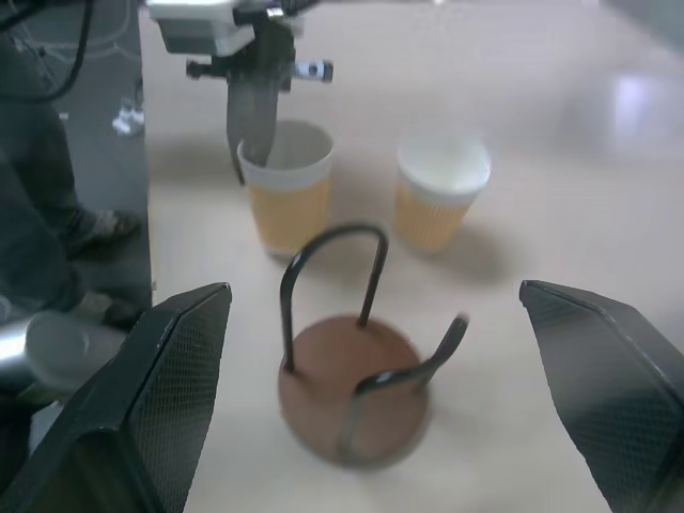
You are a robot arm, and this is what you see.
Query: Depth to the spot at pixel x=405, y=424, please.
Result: 27.8 centimetres.
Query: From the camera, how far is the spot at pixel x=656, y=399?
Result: 6.1 centimetres.
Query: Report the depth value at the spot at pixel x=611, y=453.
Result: 7.0 centimetres.
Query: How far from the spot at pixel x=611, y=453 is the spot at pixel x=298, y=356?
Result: 24.6 centimetres.
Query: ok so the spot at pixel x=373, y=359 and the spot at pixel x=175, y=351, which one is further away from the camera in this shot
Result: The spot at pixel x=373, y=359.
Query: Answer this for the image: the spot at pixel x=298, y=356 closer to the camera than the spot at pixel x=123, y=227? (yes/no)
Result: Yes.
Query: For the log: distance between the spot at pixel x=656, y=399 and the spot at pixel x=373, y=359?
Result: 24.9 centimetres.
